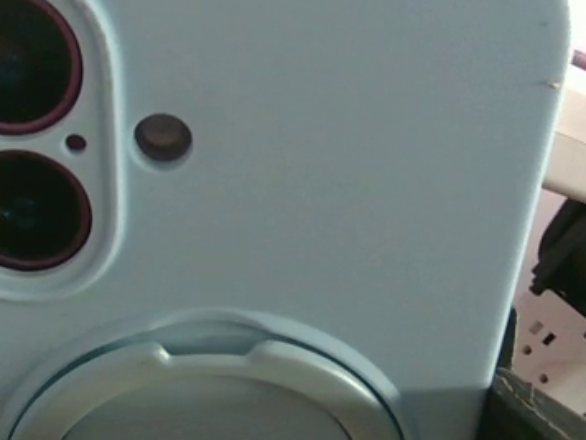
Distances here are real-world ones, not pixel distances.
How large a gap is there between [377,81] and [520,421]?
0.135 feet

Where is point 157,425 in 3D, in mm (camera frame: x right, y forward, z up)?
(-17, 79, -25)

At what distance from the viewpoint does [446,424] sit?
86 mm

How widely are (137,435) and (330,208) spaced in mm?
37

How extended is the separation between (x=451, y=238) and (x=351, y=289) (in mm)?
13

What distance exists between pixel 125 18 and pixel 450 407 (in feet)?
0.199

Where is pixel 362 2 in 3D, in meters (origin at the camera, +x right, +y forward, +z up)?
(0.007, 0.063, 0.021)

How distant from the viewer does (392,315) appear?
0.078 metres

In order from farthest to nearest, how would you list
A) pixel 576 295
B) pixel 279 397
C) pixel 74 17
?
1. pixel 576 295
2. pixel 279 397
3. pixel 74 17

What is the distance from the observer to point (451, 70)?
0.068m

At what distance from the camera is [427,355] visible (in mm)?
82

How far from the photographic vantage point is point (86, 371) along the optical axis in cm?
7.3

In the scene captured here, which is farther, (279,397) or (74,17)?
(279,397)

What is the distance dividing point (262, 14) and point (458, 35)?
20 millimetres

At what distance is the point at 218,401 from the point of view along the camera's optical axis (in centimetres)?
7.9

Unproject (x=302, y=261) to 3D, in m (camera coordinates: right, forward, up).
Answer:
(0.001, 0.074, -0.005)

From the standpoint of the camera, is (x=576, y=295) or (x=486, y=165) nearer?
(x=486, y=165)

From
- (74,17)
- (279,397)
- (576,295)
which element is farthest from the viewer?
(576,295)

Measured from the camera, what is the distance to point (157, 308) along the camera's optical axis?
0.073 meters

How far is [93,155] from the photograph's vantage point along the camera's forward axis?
6.5 cm

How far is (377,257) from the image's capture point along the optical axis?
75 millimetres

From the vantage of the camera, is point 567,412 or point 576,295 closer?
point 567,412
